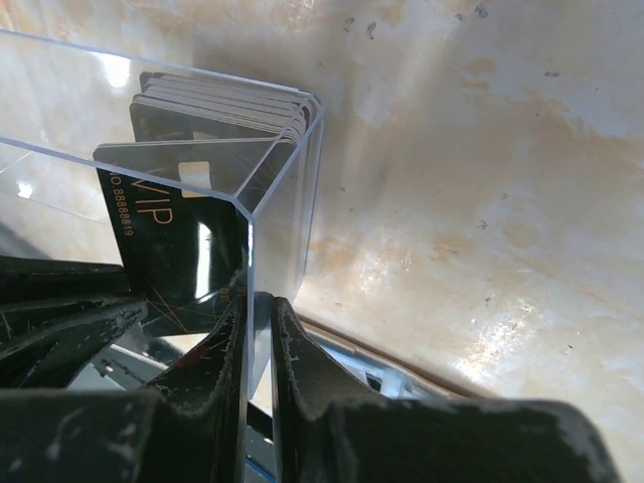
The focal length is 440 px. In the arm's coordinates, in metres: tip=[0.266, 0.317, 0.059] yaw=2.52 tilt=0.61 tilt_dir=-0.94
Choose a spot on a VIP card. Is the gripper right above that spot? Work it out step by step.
VIP card: pixel (168, 242)
Going straight down, the gripper lands at: (302, 260)
Gap right in the image ≈ -0.024 m
Gap up in the image ≈ 0.026 m
Image right, in the arm's axes = (cos(yaw), sin(yaw)) = (cos(2.52), sin(2.52)) = (-0.813, 0.582)
Image up, in the arm's axes = (-sin(yaw), cos(yaw)) = (-0.582, -0.813)
Move = gap right × image right + gap up × image up = -0.024 × (-0.813, 0.582) + 0.026 × (-0.582, -0.813) = (0.004, -0.035) m
Goal = tip + move = (0.266, 0.317) + (0.004, -0.035) = (0.270, 0.282) m
Length of the move = √(0.004² + (-0.035)²) = 0.035 m
Lined up (within 0.02 m)? 0.035 ≥ 0.02, so no
